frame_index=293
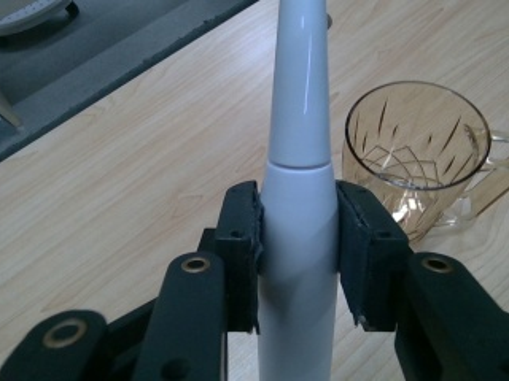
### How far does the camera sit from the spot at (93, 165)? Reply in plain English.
About 34.6 centimeters from the camera.

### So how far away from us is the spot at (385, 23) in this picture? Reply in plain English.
It's about 38.8 centimeters away.

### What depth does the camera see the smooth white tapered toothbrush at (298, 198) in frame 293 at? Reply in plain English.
Its depth is about 8.8 centimeters.

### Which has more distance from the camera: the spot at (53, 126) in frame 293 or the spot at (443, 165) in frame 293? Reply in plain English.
My answer is the spot at (53, 126) in frame 293.

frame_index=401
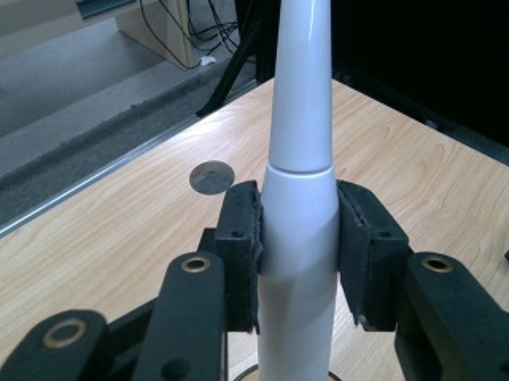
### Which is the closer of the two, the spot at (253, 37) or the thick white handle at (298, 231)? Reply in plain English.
The thick white handle at (298, 231) is nearer.

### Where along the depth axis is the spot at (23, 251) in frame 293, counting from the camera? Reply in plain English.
30.8 centimeters from the camera.

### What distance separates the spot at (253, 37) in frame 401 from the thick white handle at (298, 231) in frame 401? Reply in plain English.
Estimated: 132.3 centimeters.

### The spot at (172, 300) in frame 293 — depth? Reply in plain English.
I'd say 6.2 centimeters.

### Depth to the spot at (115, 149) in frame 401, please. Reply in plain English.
Looks like 125.6 centimeters.

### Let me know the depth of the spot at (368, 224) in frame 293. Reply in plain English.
I'd say 8.0 centimeters.

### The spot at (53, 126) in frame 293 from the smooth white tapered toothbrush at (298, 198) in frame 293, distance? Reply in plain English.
About 139.2 centimeters apart.

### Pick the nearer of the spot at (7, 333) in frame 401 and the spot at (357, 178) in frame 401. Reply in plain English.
The spot at (7, 333) in frame 401 is nearer.

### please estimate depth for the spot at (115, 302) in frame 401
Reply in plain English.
Depth: 29.3 centimeters.

